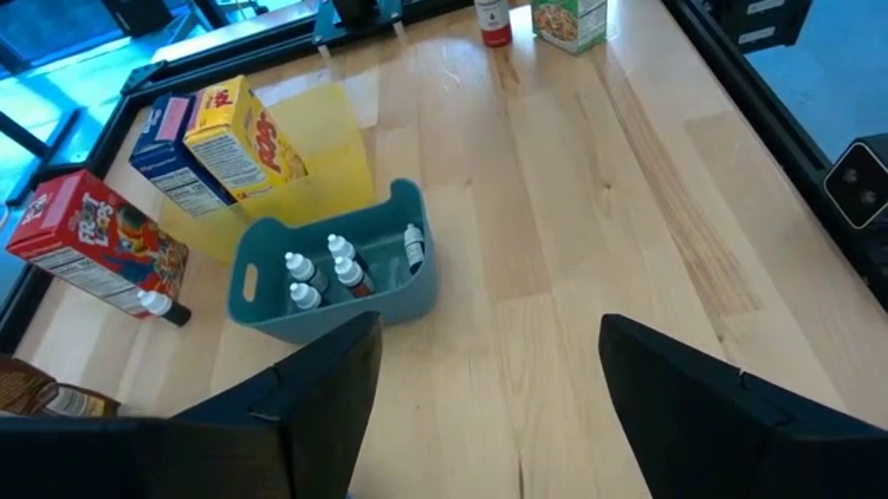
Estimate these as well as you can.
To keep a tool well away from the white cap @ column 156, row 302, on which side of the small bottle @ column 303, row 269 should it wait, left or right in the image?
right

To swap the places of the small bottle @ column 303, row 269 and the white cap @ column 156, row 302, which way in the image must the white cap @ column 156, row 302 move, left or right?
right

